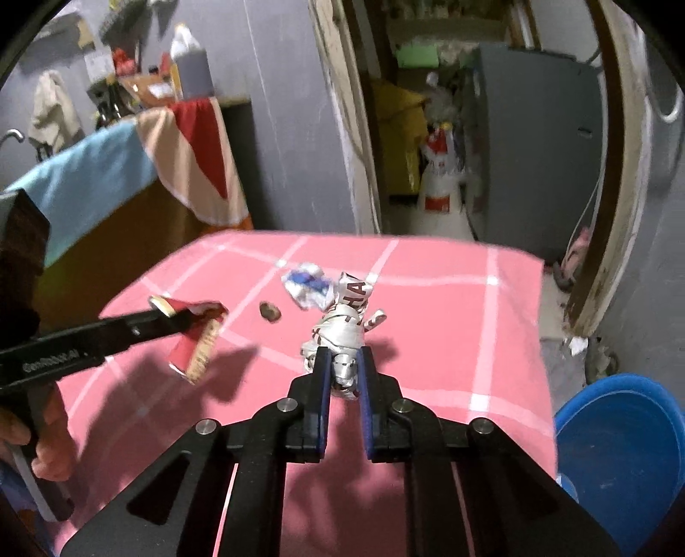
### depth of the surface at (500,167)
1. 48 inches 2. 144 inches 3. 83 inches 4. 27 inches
4

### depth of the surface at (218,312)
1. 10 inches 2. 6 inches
2

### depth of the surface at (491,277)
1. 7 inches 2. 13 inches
1

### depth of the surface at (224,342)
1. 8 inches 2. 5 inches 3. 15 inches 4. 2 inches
1

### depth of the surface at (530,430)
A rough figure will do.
4 inches

